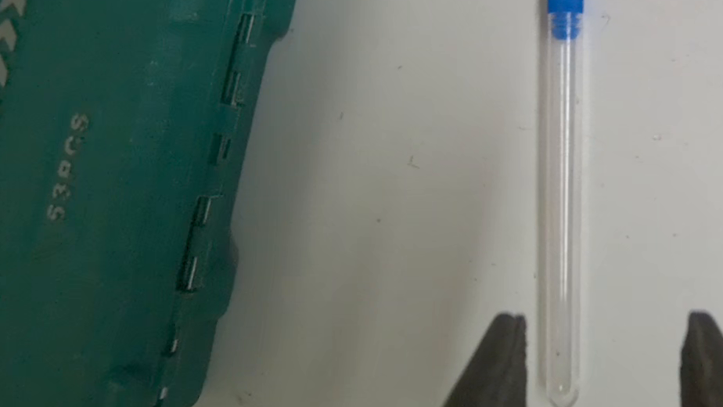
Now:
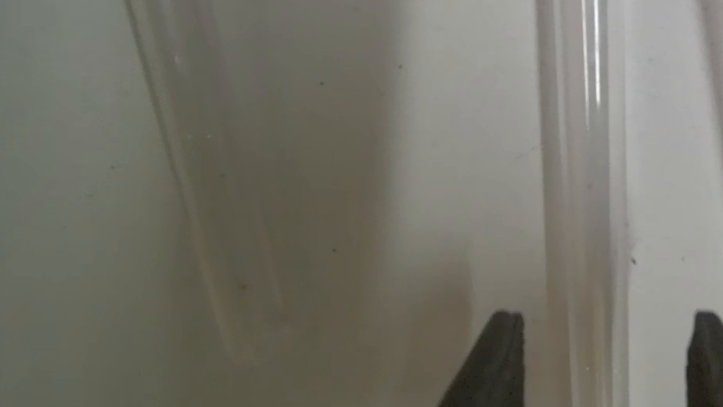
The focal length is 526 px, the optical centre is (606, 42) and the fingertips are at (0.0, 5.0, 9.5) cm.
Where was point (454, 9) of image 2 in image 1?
[711, 209]
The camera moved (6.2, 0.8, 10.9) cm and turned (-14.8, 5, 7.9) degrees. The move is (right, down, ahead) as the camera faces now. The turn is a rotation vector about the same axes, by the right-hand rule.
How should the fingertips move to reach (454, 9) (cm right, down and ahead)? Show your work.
Same point in image 1: (711, 209)
Lens distortion: small
With the camera's turn undone = (711, 209) rotated by (14.8, -5, -7.9) degrees = (672, 55)
Shift in x = 672 - 454 = 218 px
Pixels from centre = 672 - 606 = 66 px
Depth = (focal length · move right - pixels from centre · move ahead) / shift = (526 · 6.2 - 66 · 10.9) / 218 = (3261.2 - 719.4) / 218 = 2541.8 / 218 = 11.7 cm
Right of the camera = (x - centre x) · depth / focal length = (454 - 606) · 11.7 / 526 = -3.4 cm
Down from the camera = (y - centre y) · depth / focal length = (9 - 42) · 11.7 / 526 = -0.7 cm
From the fingertips = (right, down, depth) - fingertips = (-3.4, -0.7, 11.7) - (0.0, 5.0, 9.5) = (-3.4, -5.7, 2.2) cm
Would closing now pinch that exact spot? no
